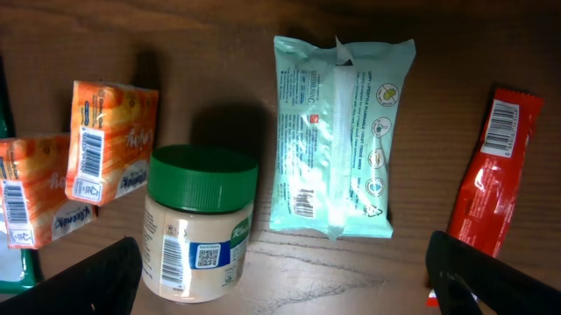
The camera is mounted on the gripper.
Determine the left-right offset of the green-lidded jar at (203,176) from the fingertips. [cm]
My estimate is 3.9 cm to the left.
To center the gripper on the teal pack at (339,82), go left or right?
Right, as far as I can tell.
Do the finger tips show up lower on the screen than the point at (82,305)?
No.
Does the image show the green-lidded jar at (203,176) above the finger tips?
Yes.
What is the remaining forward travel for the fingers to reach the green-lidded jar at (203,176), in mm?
59 mm.
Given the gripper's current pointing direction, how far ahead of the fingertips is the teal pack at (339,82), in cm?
Around 9.5 cm forward.
